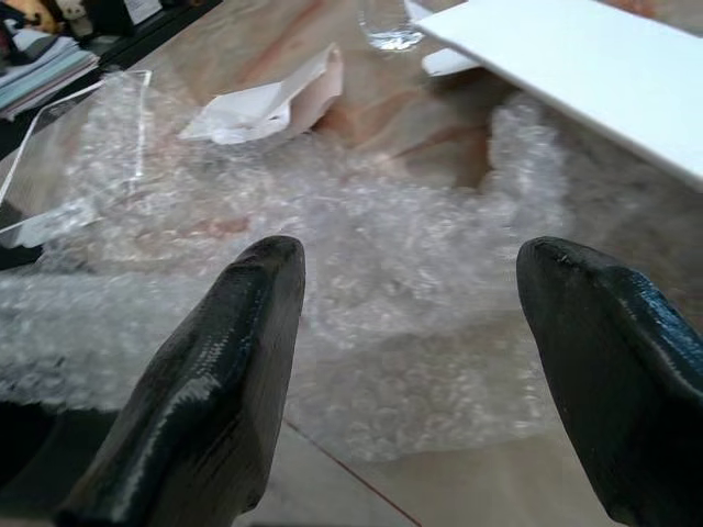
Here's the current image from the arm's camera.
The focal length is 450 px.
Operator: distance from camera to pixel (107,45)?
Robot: 0.941 metres
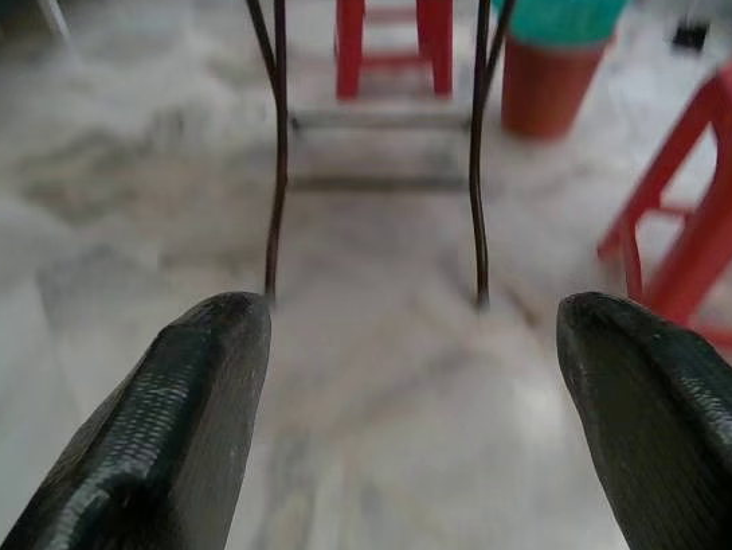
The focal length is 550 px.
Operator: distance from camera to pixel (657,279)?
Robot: 0.848 metres
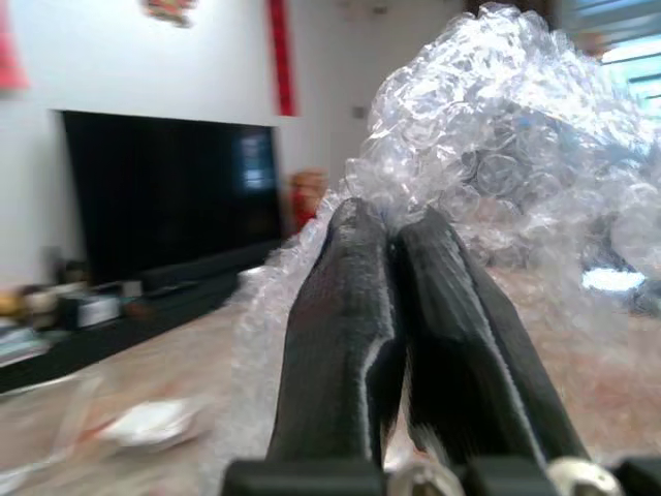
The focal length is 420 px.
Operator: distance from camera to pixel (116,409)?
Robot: 0.420 metres
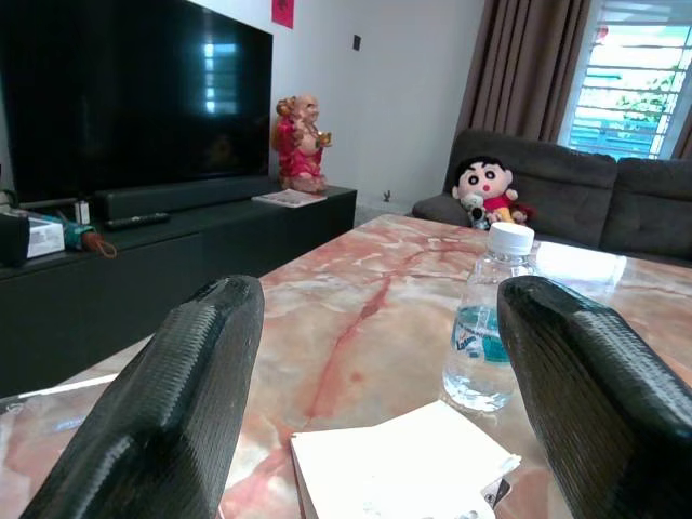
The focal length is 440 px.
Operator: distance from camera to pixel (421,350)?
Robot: 0.397 metres
